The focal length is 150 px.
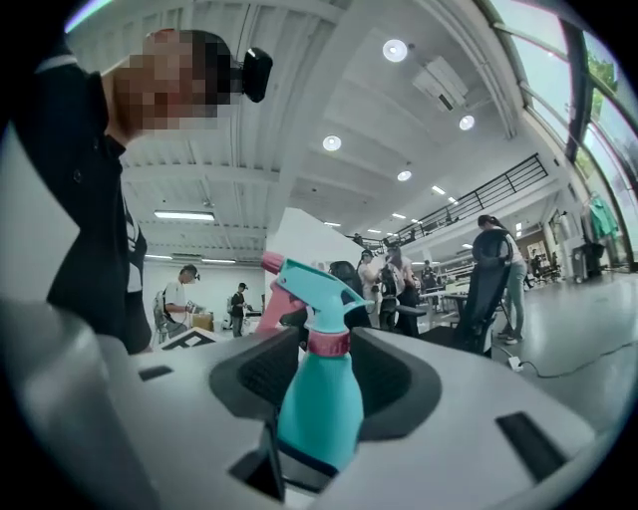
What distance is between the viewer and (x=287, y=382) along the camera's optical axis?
85 mm

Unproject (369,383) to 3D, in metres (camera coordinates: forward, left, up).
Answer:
(0.077, -0.029, -0.083)

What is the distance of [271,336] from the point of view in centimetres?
8.5

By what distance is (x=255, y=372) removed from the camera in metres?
0.058

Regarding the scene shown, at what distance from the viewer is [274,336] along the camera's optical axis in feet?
0.279

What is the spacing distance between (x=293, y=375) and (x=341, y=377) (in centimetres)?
3.5

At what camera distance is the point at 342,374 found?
0.092 meters

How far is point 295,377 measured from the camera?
0.094 m

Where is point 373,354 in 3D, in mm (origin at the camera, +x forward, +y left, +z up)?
(78, -29, -59)

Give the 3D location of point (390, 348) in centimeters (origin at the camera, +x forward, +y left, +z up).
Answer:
(6.9, -3.6, -5.1)

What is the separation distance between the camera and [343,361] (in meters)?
0.097

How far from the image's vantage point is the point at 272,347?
0.075 m

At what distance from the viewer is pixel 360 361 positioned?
9.0 cm
